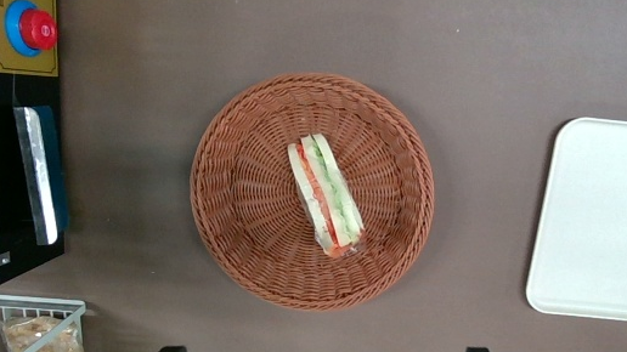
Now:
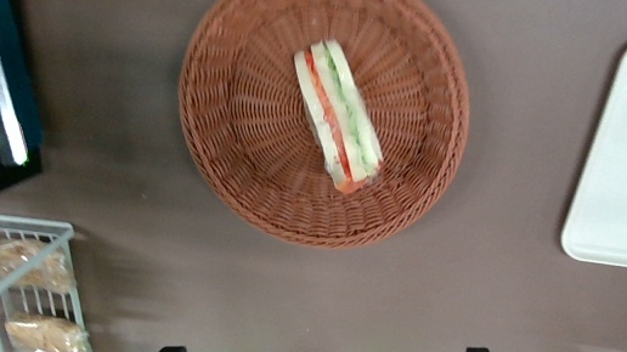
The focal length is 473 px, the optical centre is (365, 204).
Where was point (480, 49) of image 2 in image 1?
[440, 135]
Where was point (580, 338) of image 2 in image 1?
out of view
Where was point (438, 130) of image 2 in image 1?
[409, 203]
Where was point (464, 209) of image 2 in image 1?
[439, 271]
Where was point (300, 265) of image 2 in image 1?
[294, 331]
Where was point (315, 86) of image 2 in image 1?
[305, 170]
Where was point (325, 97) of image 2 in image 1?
[313, 179]
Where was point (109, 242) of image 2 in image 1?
[118, 317]
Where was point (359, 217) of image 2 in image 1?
[346, 282]
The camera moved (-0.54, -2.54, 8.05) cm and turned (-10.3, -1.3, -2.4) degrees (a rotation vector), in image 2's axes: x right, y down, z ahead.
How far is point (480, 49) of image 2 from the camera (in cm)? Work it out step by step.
In image 1: (440, 135)
Lens distortion: small
Corrected for the turn = (440, 135) rotated by (10.3, 1.3, 2.4) degrees = (459, 48)
Parallax in x = 459 − 480 = -21 px
Pixels from centre = 459 − 365 = 94 px
Depth = (focal length × move right − pixels from centre × move ahead) ÷ parallax = (473 × (-0.54) − 94 × 8.05) ÷ (-21) = (-255.42 − 756.7) ÷ (-21) = -1012.12 ÷ (-21) = 48.2 cm
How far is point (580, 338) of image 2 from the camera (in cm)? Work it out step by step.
In image 1: out of view, so can't triangulate
Depth ≈ 63.2 cm
